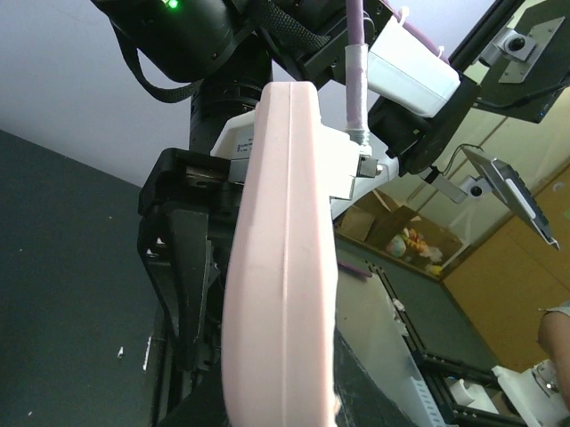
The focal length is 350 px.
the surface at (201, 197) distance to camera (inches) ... 7
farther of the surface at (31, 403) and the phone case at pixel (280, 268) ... surface at (31, 403)
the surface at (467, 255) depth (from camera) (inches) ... 144
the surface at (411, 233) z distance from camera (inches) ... 136
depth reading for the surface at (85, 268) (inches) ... 18
